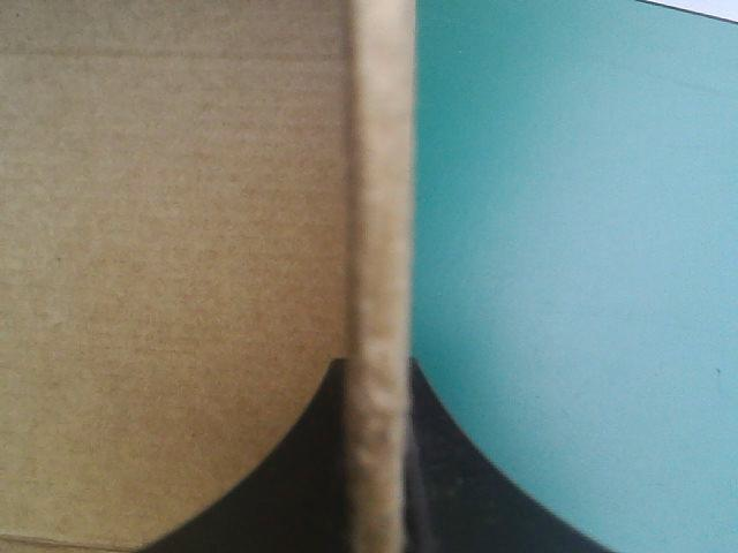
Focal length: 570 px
> How far off is the spot at column 586, row 159 from whoever took this picture?
Approximately 14.1 inches
> Is distance camera to the spot at column 595, row 483 smaller than 30 inches?
Yes
> depth from camera for the spot at column 563, row 307
Approximately 13.0 inches
> Does the camera see the spot at column 325, row 485 at a greater distance than the spot at column 457, row 326?
No
